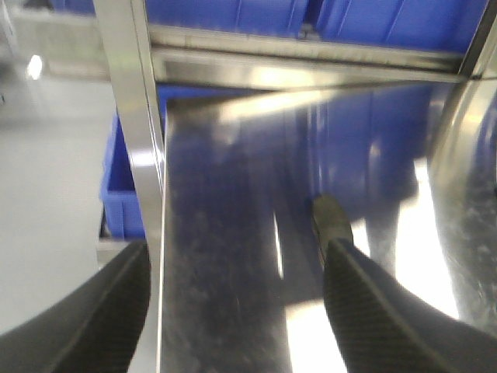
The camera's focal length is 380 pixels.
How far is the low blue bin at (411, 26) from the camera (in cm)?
67.3
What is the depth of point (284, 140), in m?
0.55
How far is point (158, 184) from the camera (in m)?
0.73
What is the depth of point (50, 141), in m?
1.77
